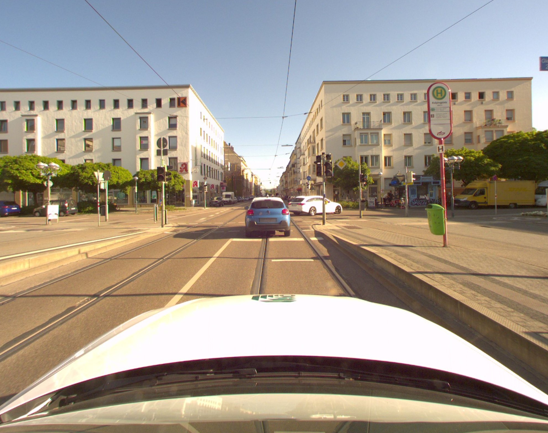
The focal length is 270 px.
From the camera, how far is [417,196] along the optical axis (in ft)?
96.6

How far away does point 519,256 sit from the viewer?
5.52 meters

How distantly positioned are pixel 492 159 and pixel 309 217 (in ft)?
76.9

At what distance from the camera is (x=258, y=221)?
9469mm

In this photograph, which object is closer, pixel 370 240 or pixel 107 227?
pixel 370 240

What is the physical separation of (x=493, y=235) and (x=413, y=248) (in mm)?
5481

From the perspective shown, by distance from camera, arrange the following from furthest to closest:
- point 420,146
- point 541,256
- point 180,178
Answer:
point 420,146 > point 180,178 > point 541,256

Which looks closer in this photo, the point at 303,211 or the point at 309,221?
the point at 309,221

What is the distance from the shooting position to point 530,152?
92.4ft

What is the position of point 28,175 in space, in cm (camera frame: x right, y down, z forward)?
(-2511, -419, 2662)

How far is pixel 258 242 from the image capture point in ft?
29.4

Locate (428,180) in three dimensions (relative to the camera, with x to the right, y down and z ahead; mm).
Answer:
(16400, -3793, 28442)

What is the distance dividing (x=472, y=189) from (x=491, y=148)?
8.52m

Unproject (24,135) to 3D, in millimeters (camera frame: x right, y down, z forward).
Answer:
(-36833, -11853, 37889)

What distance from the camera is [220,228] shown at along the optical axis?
13.0 meters

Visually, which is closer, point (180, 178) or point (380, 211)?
point (380, 211)

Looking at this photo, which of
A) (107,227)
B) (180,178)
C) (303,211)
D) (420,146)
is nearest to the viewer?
(107,227)

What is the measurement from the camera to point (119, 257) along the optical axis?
6990 millimetres

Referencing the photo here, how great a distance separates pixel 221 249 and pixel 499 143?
121 ft

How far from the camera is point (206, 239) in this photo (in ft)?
31.9

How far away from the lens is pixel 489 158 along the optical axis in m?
29.1

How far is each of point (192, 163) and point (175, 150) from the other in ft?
9.91

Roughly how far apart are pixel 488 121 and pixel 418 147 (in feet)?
35.6
